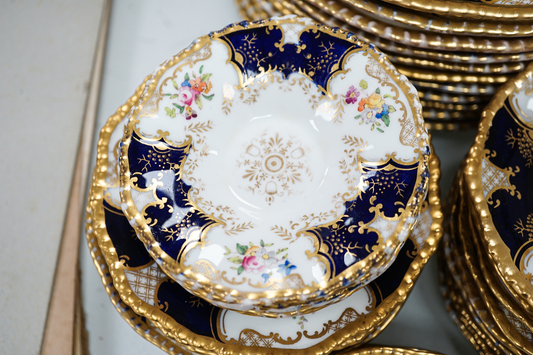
the porcelain saucer at pixel (274, 166) depth estimate: 0.240m
the surface at (262, 287) z-depth: 0.190m
d(the porcelain saucer at pixel (274, 166), the surface at (254, 300)): 0.075m
